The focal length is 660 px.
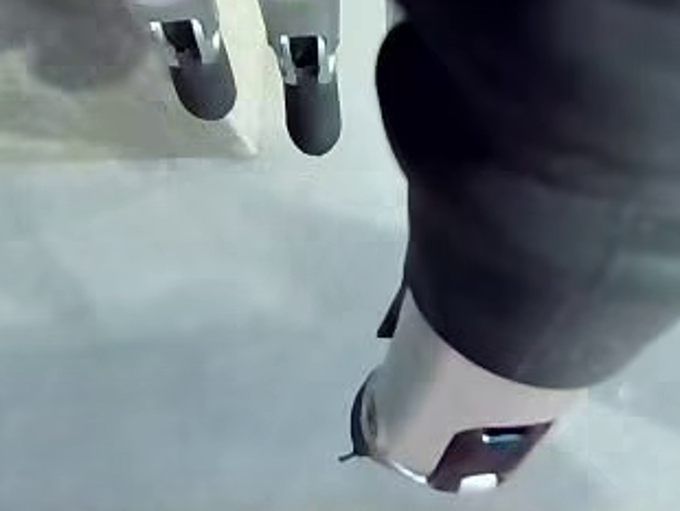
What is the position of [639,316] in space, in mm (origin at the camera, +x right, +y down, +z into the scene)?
(34, 7, 74)

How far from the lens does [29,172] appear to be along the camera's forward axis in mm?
195

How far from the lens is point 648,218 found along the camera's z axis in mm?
62

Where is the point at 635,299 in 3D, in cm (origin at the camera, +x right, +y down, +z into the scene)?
(3.2, 0.5, 7.0)

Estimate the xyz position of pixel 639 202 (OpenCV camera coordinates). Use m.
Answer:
(0.029, -0.005, 0.062)

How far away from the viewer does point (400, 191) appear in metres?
0.18

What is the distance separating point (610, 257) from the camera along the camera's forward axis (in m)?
0.07

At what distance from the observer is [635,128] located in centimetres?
5.5

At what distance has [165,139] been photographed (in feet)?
0.60

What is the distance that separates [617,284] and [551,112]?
22 mm

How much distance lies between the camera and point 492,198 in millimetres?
68

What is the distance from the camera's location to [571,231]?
0.07m

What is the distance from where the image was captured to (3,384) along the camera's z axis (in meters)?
0.18
